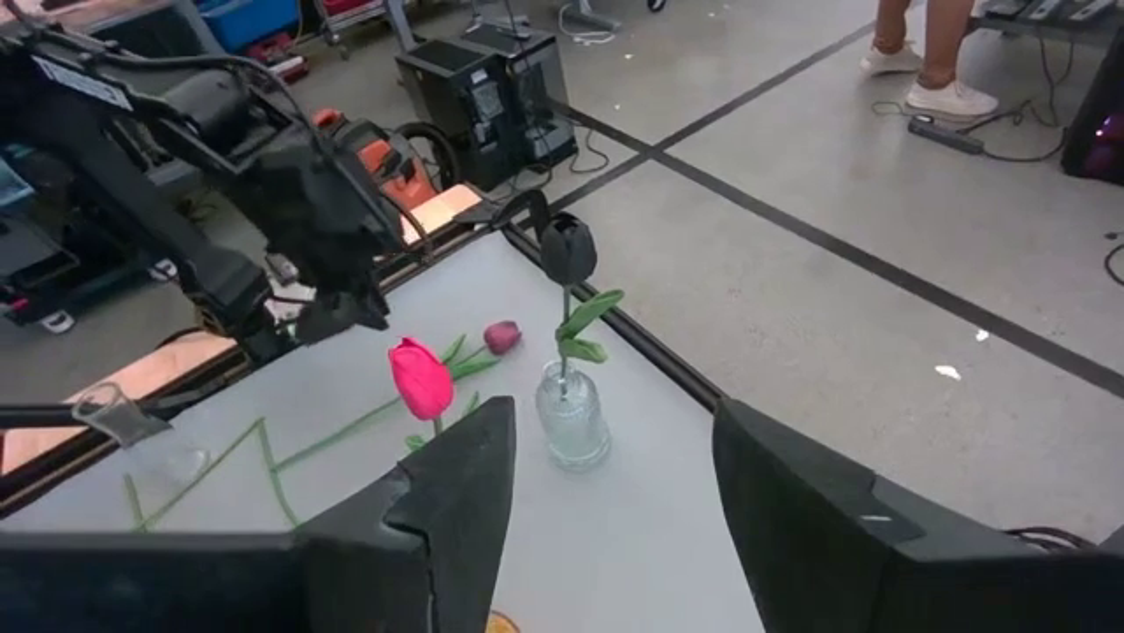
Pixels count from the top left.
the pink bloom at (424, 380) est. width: 2.7cm
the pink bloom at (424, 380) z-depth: 29.3cm
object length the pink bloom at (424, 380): 4.3cm
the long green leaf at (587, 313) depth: 39.5cm
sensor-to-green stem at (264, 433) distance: 68.3cm
